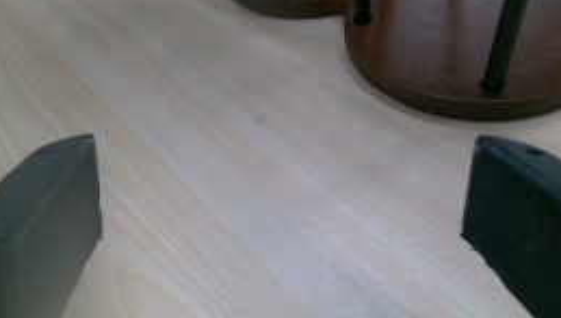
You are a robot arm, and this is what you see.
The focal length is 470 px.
Need depth of the spot at pixel (393,20) from the camera. I need it in inches. Round it. Tell me briefly.
It's 8 in away.
Looking at this photo, what's the depth of the spot at pixel (332,208), in inches? Round it. Tell me briefly.
7 in, roughly.
Give the pixel coordinates of the brown double holder.
(475,33)
